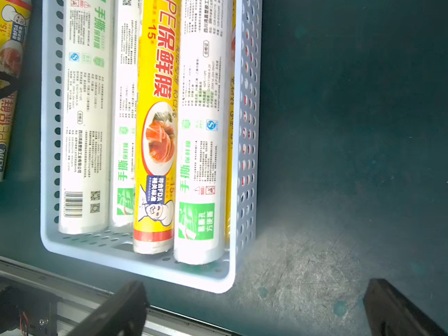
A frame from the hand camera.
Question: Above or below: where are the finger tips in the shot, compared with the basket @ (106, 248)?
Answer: The finger tips appear below the basket @ (106, 248) in the shot.

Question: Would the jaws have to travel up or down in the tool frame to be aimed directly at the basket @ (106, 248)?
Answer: Shift down.

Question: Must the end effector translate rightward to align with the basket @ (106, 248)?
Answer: no

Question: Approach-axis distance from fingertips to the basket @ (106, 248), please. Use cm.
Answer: Estimated 13.1 cm.

